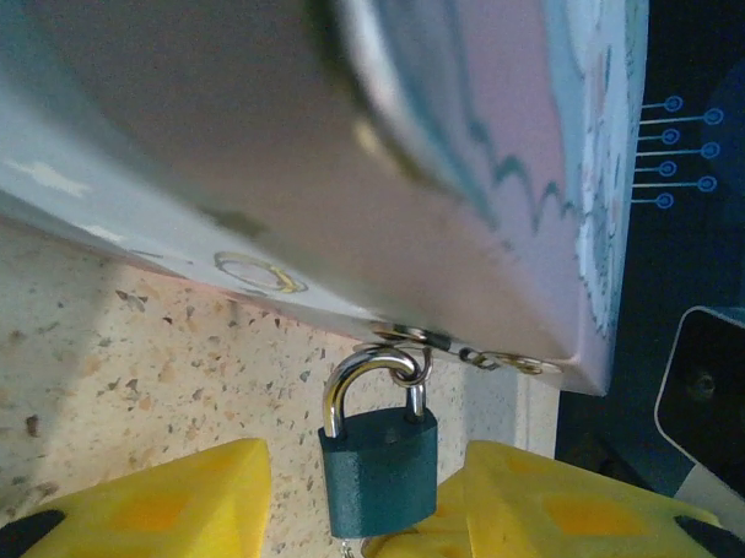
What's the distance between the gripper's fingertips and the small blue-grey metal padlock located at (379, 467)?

0.3cm.

